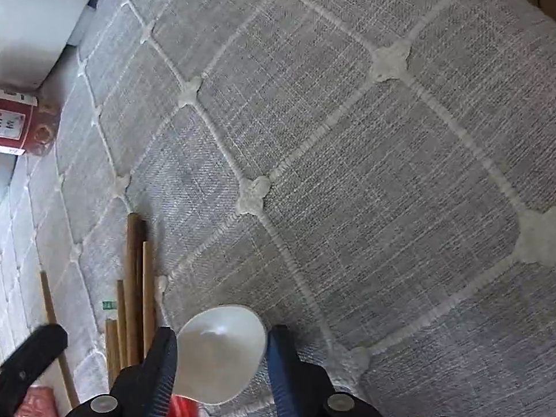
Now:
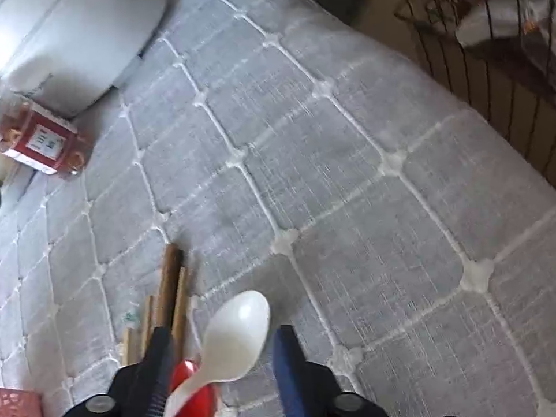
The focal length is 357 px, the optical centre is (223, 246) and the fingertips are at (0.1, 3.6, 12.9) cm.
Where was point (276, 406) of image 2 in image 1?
out of view
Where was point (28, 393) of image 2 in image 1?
[38, 389]
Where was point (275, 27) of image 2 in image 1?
out of view
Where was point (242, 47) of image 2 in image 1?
out of view
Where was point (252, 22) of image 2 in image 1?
out of view
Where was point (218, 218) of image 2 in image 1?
[177, 173]
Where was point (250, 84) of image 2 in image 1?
[196, 1]
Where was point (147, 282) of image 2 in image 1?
[117, 262]
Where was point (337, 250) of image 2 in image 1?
[324, 203]
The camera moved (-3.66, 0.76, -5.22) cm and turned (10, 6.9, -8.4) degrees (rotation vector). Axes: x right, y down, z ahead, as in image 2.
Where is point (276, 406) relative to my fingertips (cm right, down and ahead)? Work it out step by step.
Match in image 1: out of view, so can't triangulate
Depth ≈ 16.3 cm
Right of the camera ≈ 2.6 cm
Down from the camera ≈ 7.9 cm
From the fingertips = (right, down, depth) − fingertips = (2.6, 7.9, 16.3) − (0.1, 3.6, 12.9) = (2.5, 4.3, 3.4) cm
Is that point where the fingertips would close? no
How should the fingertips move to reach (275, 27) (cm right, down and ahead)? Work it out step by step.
Match in image 1: out of view, so can't triangulate
Depth ≈ 23.5 cm
Right of the camera ≈ 3.9 cm
Down from the camera ≈ -16.8 cm
From the fingertips = (right, down, depth) − fingertips = (3.9, -16.8, 23.5) − (0.1, 3.6, 12.9) = (3.8, -20.4, 10.6) cm
Is that point where the fingertips would close? no
